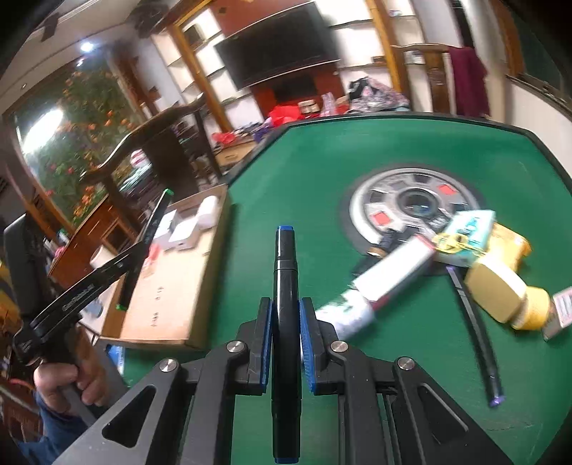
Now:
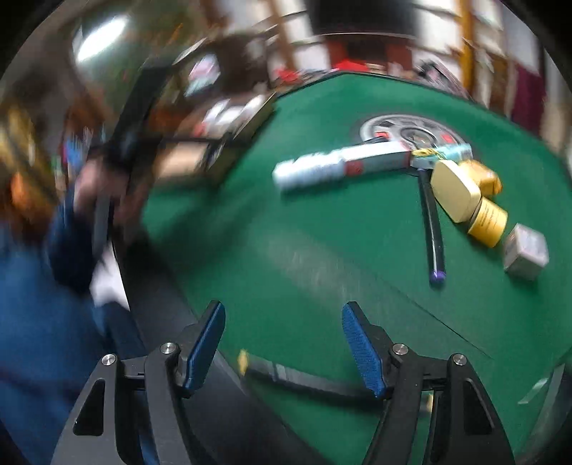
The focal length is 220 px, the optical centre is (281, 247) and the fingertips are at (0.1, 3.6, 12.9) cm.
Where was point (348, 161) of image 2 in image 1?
[375, 301]
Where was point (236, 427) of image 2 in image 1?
out of view
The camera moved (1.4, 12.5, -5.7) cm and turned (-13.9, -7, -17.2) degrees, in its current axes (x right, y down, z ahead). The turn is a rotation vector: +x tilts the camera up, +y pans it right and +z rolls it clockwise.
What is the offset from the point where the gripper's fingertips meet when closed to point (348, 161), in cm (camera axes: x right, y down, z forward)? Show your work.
Same point in image 1: (375, 301)
Lens distortion: too large to triangulate
Estimated depth ≈ 22.6 cm
Right of the camera ≈ 7.5 cm
Down from the camera ≈ -9.6 cm
From the fingertips = (right, down, depth) - fingertips = (7.5, -9.6, 22.6) - (0.1, 3.6, 12.9) = (7.4, -13.2, 9.7) cm
Between the fingers? no
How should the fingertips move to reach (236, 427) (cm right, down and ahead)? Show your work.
Same point in image 1: out of view, so can't triangulate
Estimated depth ≈ 12.1 cm
Right of the camera ≈ -3.4 cm
Down from the camera ≈ 13.5 cm
From the fingertips = (right, down, depth) - fingertips = (-3.4, 13.5, 12.1) - (0.1, 3.6, 12.9) = (-3.5, 9.9, -0.8) cm
Between the fingers? no
